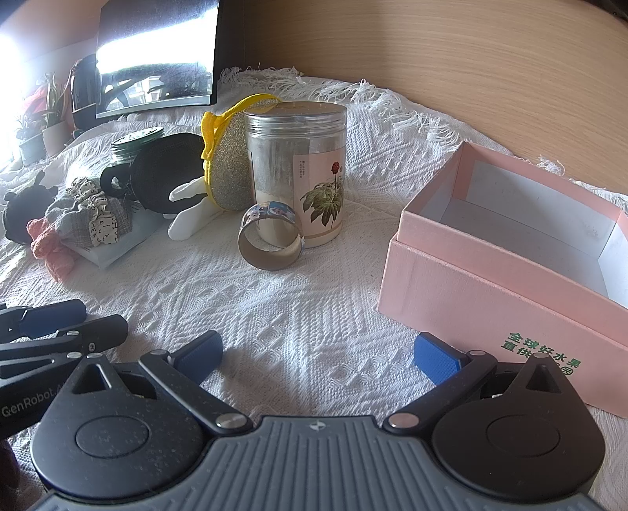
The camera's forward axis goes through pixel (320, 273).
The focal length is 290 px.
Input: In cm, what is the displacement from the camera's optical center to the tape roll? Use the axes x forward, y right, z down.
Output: (19.6, -3.6, -0.4)
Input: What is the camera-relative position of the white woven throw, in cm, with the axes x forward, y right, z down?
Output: (15.1, -0.4, 4.3)
